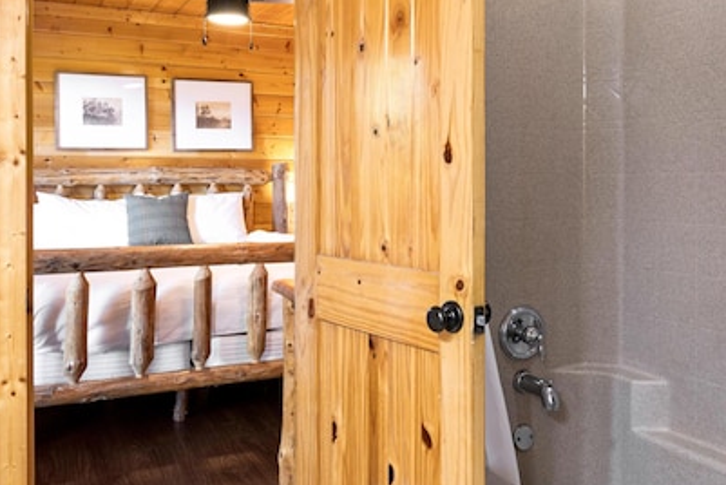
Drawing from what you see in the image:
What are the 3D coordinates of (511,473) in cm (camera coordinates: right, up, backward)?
(40, -62, -194)

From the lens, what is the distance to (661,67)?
2.35m

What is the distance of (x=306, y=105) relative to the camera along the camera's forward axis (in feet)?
6.75

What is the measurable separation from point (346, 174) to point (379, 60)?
1.01 feet

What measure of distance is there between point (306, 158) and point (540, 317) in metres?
0.93

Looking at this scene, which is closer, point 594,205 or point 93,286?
point 594,205

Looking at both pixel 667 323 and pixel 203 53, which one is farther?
pixel 203 53

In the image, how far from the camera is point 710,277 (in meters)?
2.21

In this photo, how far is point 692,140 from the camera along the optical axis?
2.26 m

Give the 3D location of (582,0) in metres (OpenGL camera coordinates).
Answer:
(0.77, 0.85, -2.48)

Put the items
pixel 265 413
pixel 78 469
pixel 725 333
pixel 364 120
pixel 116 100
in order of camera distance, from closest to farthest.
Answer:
pixel 364 120 → pixel 725 333 → pixel 78 469 → pixel 265 413 → pixel 116 100

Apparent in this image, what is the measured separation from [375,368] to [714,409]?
114cm

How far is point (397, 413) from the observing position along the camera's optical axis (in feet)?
5.59

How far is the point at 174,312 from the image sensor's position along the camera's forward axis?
3651mm

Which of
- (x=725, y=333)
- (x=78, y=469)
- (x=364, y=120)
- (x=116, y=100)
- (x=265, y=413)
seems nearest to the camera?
(x=364, y=120)

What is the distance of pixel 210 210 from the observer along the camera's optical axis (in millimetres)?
5350

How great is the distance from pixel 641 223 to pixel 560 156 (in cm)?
36

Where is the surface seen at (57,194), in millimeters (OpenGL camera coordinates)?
(-2099, 334, -5154)

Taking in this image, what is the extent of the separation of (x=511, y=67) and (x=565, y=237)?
61 cm

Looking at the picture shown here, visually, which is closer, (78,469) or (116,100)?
(78,469)

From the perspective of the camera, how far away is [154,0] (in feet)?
17.1

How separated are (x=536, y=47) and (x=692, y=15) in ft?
1.63

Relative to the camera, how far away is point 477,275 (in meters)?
1.47
